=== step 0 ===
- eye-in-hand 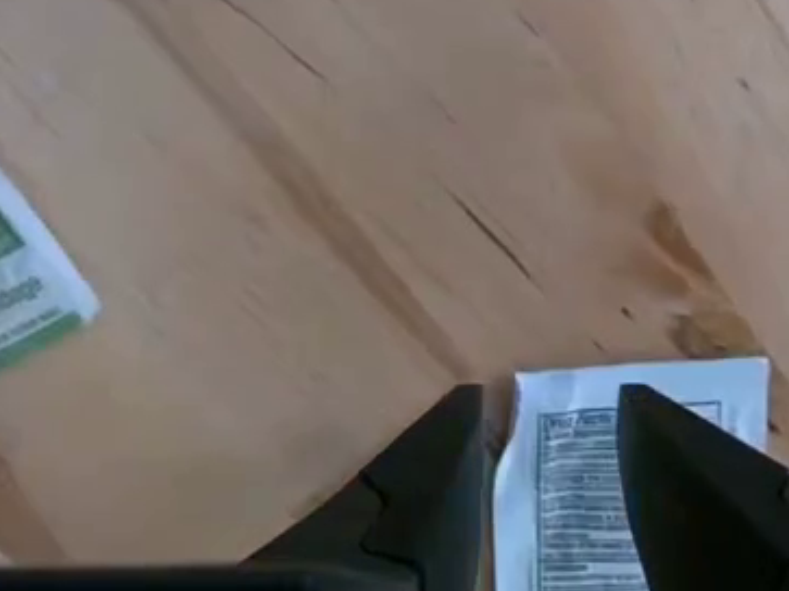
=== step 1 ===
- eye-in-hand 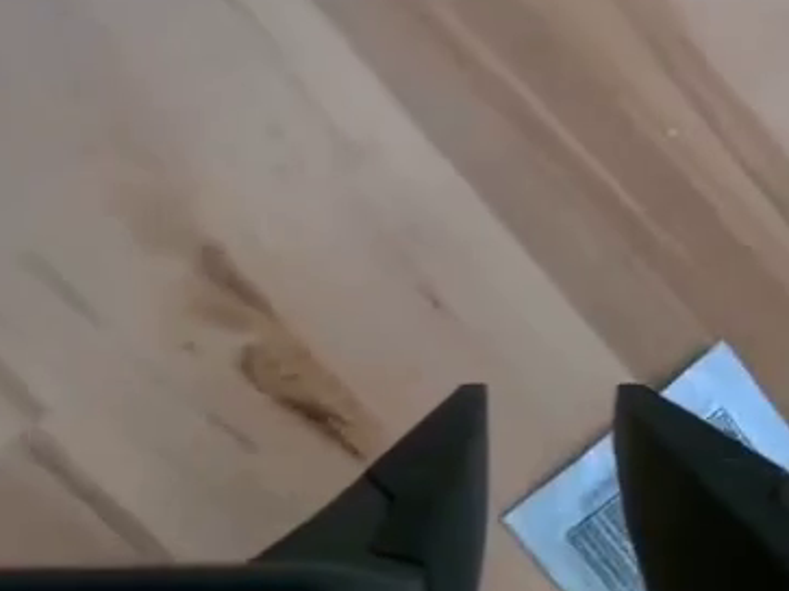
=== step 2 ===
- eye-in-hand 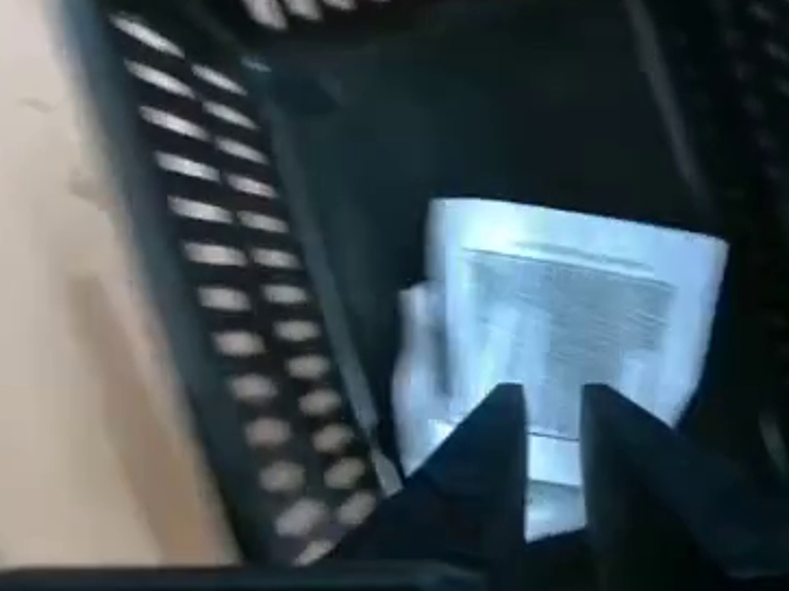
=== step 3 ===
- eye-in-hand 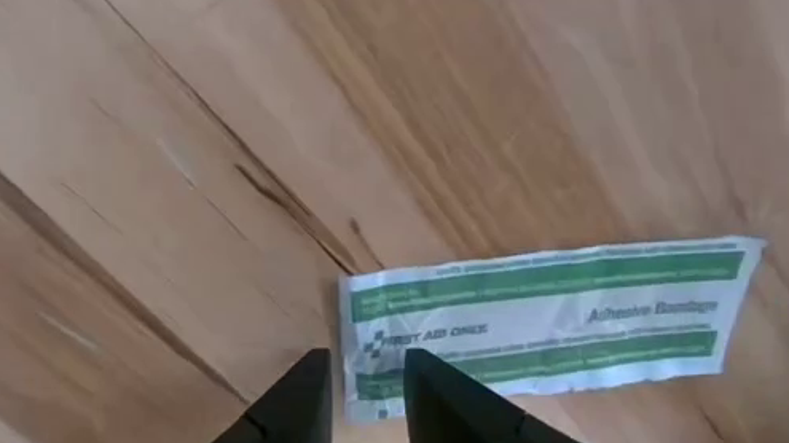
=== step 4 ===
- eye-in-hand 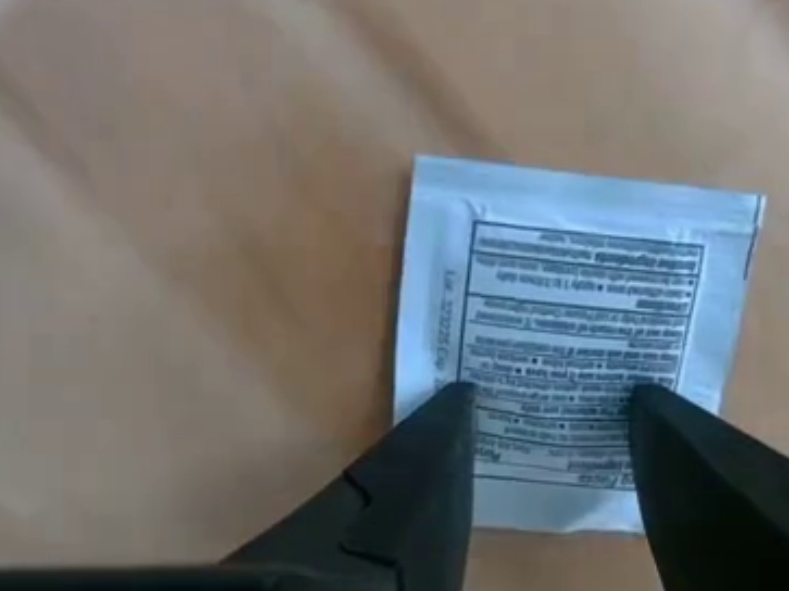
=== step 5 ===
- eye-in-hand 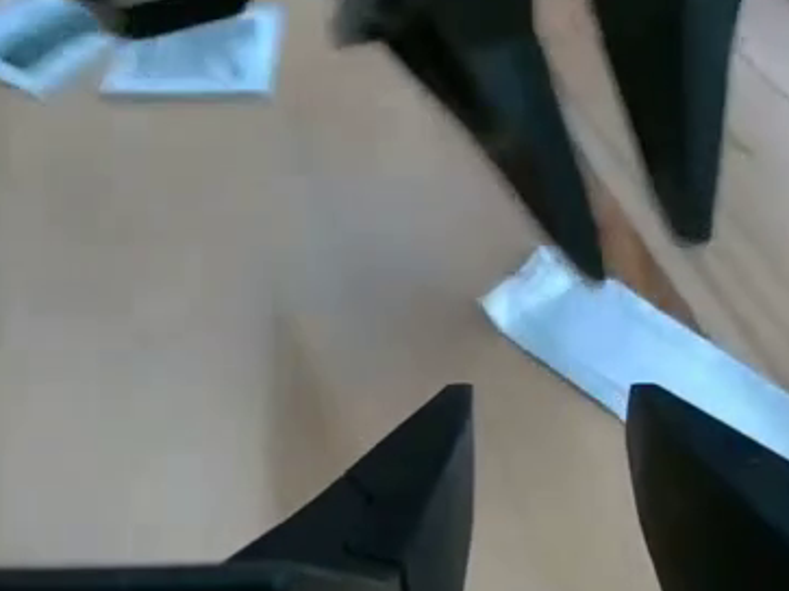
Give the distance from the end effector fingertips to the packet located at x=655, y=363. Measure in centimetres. My estimate: 7.8 centimeters.
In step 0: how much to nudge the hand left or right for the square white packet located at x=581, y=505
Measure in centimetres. Close to 0.8 centimeters right.
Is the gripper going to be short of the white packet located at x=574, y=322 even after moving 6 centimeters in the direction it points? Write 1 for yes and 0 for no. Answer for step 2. 0
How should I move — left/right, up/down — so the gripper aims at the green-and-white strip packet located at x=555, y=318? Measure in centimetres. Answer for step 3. Slide 4.7 centimeters right and 0.1 centimeters up.
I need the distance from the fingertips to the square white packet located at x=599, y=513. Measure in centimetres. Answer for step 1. The gap is 6.0 centimeters.
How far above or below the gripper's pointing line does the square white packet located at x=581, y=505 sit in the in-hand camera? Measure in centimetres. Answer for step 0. Move 3.9 centimeters down.
